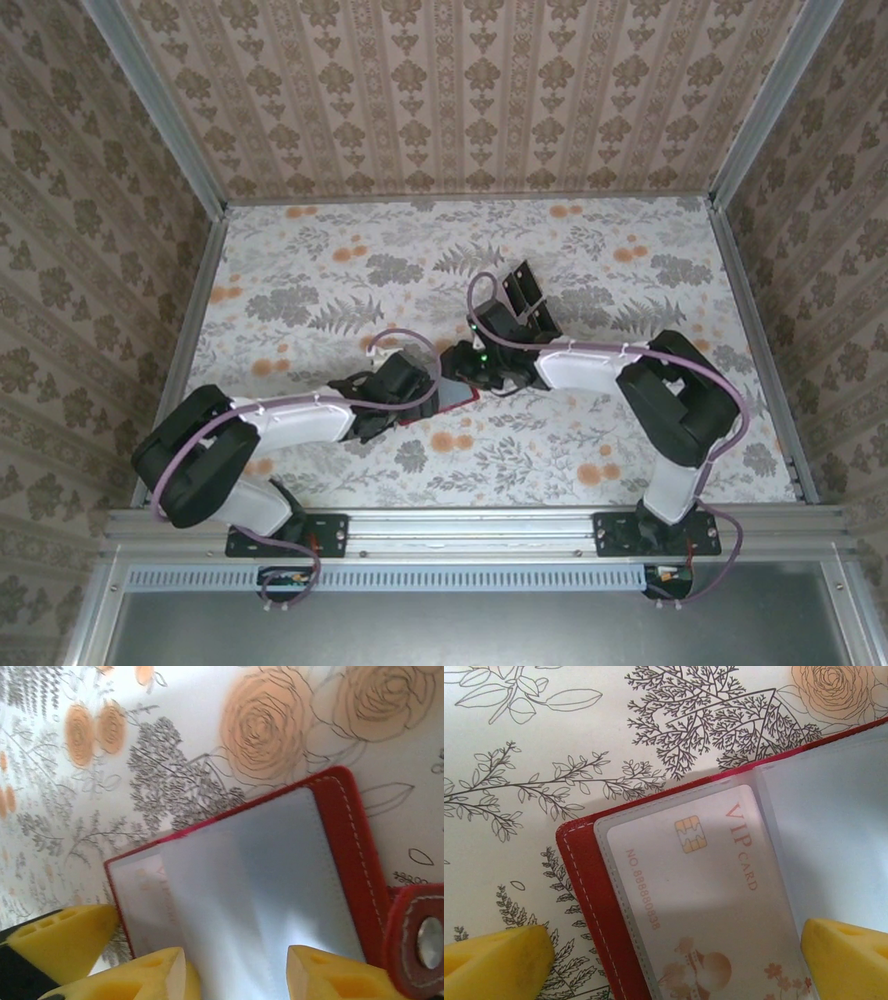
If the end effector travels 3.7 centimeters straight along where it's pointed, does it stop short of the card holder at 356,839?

no

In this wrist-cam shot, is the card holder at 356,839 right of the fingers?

yes

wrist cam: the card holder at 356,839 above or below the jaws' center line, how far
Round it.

up by 3 centimeters

